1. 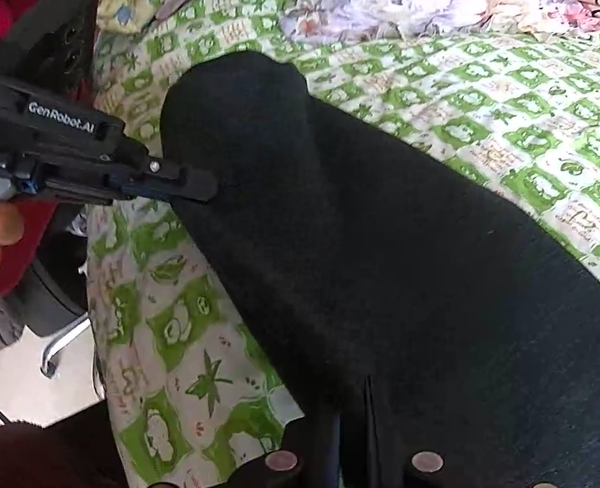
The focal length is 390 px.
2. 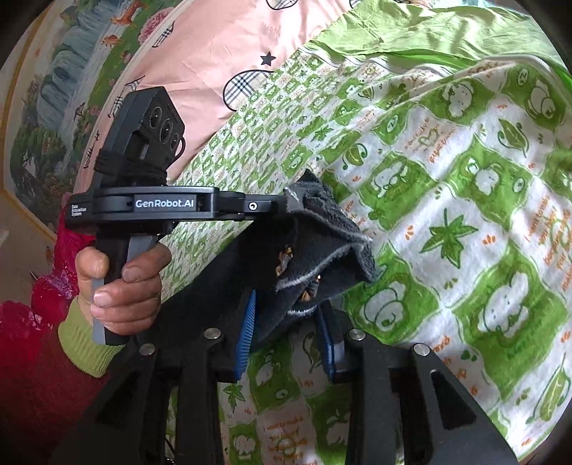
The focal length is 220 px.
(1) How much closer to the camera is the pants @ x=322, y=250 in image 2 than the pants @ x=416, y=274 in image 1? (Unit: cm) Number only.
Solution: 7.1
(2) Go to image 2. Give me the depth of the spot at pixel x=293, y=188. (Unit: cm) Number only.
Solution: 11.5
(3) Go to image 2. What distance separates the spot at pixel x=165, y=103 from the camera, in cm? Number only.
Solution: 13.3
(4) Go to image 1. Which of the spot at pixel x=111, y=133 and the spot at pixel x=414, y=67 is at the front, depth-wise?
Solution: spot at pixel x=111, y=133
